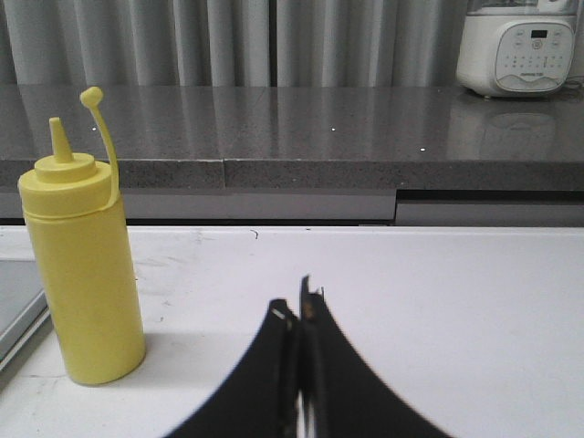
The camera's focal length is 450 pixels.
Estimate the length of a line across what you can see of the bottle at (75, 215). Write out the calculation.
True size ≈ 19.9 cm
Edges: (56, 118), (107, 380)
Size in the image = √((107 − 56)² + (380 − 118)²) = 267 px
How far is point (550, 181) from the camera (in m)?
0.56
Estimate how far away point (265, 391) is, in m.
0.07
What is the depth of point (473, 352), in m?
0.38
